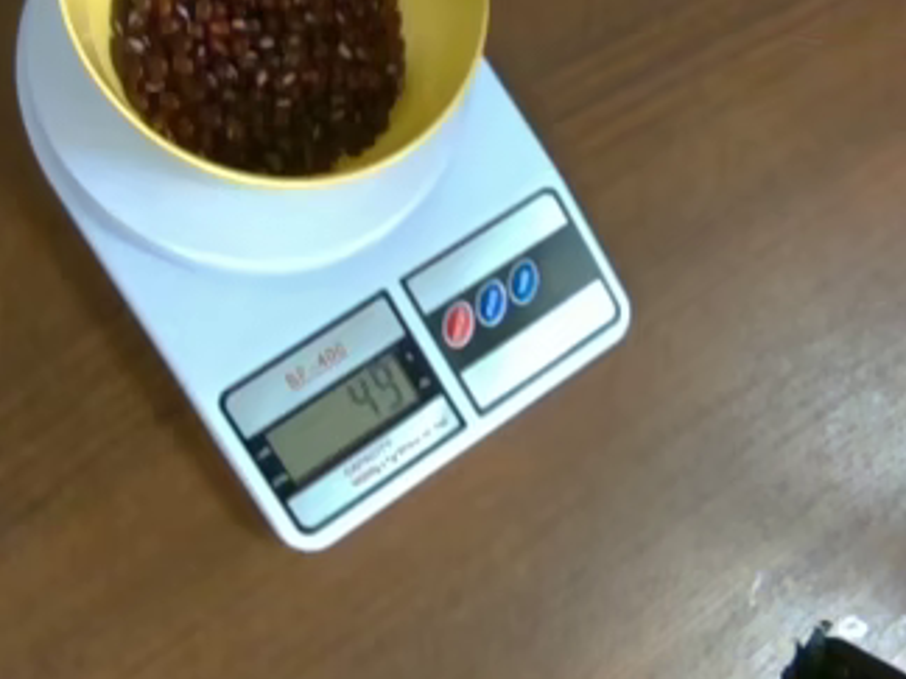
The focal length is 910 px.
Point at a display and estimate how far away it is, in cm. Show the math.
Position in the image: (370, 398)
Edge pixels: (281, 457), (407, 374)
Apparent span = √((407 − 281)² + (457 − 374)²) = 151 px
Real span ≈ 5.1 cm
Depth = focal length × real span ÷ apparent span = 910 × 5.1 ÷ 151 = 30.7 cm
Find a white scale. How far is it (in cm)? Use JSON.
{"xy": [370, 311], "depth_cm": 30.8}
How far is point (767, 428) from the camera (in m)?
0.360
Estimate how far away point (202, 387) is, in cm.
29.3
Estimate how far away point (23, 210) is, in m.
0.309
